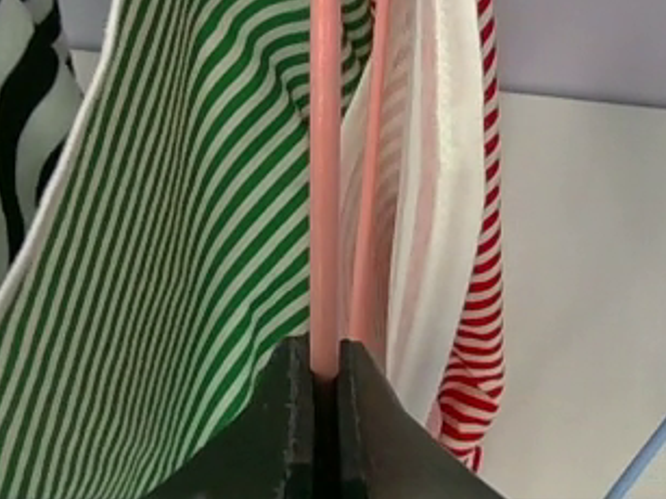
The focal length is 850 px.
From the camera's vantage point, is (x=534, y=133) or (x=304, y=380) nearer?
(x=304, y=380)

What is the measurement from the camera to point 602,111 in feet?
1.92

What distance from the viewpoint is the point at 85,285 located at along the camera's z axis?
258 mm

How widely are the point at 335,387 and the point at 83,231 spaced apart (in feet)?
0.51

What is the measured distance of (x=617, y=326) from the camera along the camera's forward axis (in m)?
0.53

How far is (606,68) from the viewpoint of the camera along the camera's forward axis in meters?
0.56

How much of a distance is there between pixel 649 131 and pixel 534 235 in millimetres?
111

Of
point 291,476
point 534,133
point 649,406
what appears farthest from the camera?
point 534,133

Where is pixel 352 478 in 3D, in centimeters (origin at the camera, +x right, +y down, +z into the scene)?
(0.2, 2.3, 8.7)

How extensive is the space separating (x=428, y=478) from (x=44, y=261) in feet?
0.60

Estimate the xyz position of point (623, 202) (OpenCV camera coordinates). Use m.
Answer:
(0.193, -0.031, 0.562)

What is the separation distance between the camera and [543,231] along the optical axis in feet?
1.84

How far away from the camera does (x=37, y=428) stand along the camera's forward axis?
0.25 meters

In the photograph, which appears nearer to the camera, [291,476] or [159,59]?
[291,476]

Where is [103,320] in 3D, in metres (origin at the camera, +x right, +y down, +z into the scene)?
(-0.072, 0.022, 0.268)

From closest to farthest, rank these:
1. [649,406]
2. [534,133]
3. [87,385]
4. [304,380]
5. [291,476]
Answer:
[291,476]
[304,380]
[87,385]
[649,406]
[534,133]

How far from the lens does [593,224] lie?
0.56 metres

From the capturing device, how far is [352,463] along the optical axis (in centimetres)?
9.1

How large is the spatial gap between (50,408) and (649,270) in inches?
16.20

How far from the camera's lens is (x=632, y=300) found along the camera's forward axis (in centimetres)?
53.9

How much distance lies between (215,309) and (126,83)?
0.09 m

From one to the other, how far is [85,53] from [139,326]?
42.0 cm

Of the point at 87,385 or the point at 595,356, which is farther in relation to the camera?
the point at 595,356
